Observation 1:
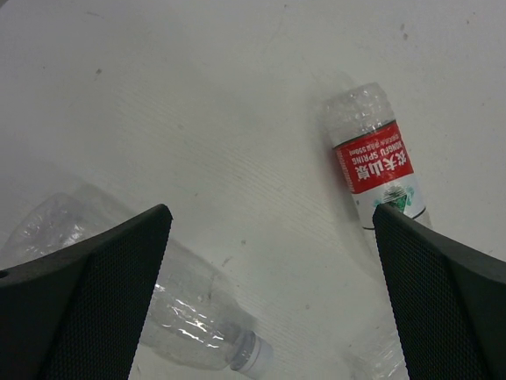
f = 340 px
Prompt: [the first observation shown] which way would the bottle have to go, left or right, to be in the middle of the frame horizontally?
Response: left

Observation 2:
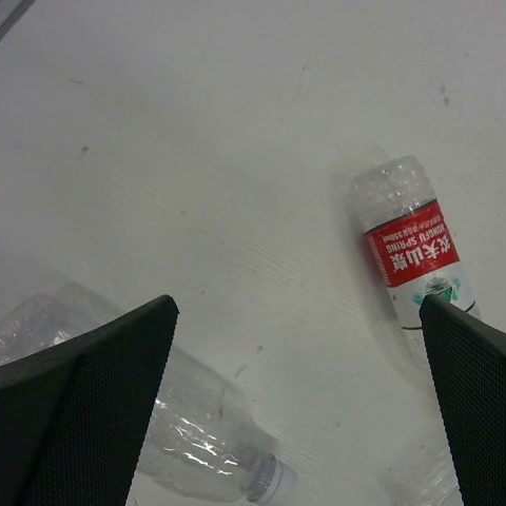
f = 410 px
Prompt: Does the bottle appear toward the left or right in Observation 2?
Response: right

